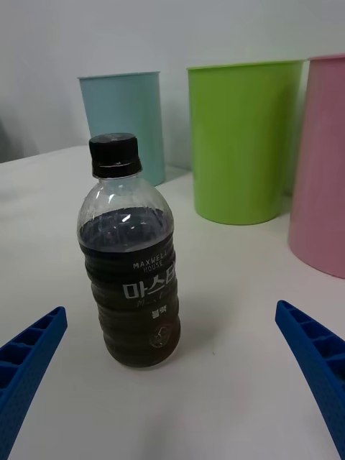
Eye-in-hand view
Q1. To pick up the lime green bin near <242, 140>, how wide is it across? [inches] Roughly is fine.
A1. Approximately 6 inches

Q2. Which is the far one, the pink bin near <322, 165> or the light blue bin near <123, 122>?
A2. The light blue bin

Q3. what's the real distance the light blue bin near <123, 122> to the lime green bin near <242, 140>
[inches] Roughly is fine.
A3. Approximately 10 inches

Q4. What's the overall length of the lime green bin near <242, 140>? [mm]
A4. Approximately 221 millimeters

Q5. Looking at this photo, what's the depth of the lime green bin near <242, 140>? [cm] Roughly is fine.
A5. Approximately 38 centimeters

